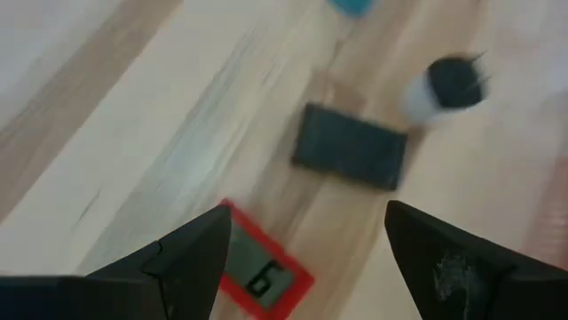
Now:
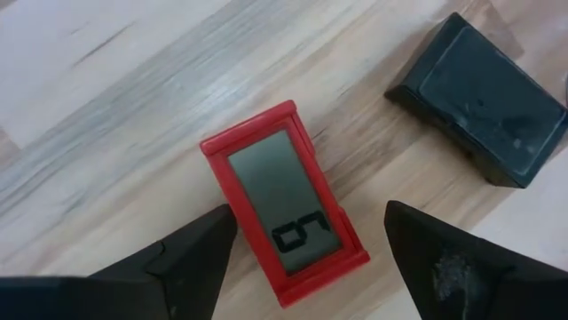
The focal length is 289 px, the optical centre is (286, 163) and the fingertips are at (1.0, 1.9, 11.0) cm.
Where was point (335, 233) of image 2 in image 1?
[288, 271]
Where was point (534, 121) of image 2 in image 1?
[383, 148]
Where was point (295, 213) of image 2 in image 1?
[257, 266]
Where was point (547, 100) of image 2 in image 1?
[384, 133]
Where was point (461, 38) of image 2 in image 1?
[316, 117]
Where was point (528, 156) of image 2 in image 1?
[389, 168]
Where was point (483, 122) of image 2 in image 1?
[353, 161]
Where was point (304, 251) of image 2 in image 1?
[273, 291]
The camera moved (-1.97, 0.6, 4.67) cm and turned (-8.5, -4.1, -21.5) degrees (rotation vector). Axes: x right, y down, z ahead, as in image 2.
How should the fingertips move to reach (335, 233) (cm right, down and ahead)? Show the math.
In image 1: (288, 271)
Lens distortion: small
With the camera's turn undone = (288, 271) rotated by (8.5, 4.1, 21.5) degrees = (277, 223)
Shift in x = 277 - 335 = -58 px
Pixels from centre = 277 - 286 = -9 px
Depth = (focal length * move right - pixels from centre * move ahead) / shift = (289 * (-1.97) - (-9) * 4.67) / (-58) = (-569.33 - (-42.03)) / (-58) = -527.3 / (-58) = 9.1 cm
Right of the camera = (x - centre x) * depth / focal length = (335 - 286) * 9.1 / 289 = 1.5 cm
Down from the camera = (y - centre y) * depth / focal length = (233 - 163) * 9.1 / 289 = 2.2 cm
Offset = (right, down, depth) - fingertips = (1.5, 2.2, 9.1) - (1.0, 1.9, 11.0) = (0.5, 0.3, -1.9) cm
Between the fingers? yes
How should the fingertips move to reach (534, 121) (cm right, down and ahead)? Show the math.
In image 1: (383, 148)
Lens distortion: small
With the camera's turn undone = (383, 148) rotated by (8.5, 4.1, 21.5) degrees = (414, 147)
Shift in x = 414 - 534 = -120 px
Pixels from centre = 414 - 286 = 128 px
Depth = (focal length * move right - pixels from centre * move ahead) / shift = (289 * (-1.97) - 128 * 4.67) / (-120) = (-569.33 - 597.76) / (-120) = -1167.09 / (-120) = 9.7 cm
Right of the camera = (x - centre x) * depth / focal length = (534 - 286) * 9.7 / 289 = 8.3 cm
Down from the camera = (y - centre y) * depth / focal length = (121 - 163) * 9.7 / 289 = -1.4 cm
Offset = (right, down, depth) - fingertips = (8.3, -1.4, 9.7) - (1.0, 1.9, 11.0) = (7.3, -3.3, -1.3) cm
Between the fingers? no
